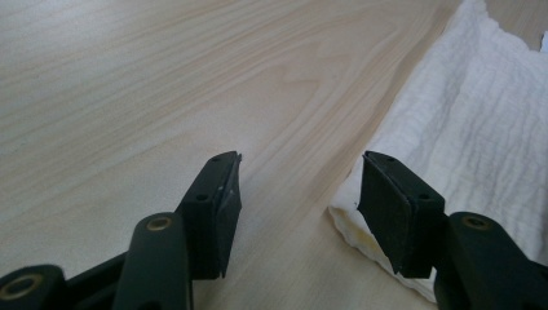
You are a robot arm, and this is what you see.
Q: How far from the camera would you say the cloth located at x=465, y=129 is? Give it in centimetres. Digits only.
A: 19.6
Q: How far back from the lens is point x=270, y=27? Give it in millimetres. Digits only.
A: 190
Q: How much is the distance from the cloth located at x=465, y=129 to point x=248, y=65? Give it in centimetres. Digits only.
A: 15.7
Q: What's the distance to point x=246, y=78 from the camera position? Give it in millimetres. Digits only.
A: 163
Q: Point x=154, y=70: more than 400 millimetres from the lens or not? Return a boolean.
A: false
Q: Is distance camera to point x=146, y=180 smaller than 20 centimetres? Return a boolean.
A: true
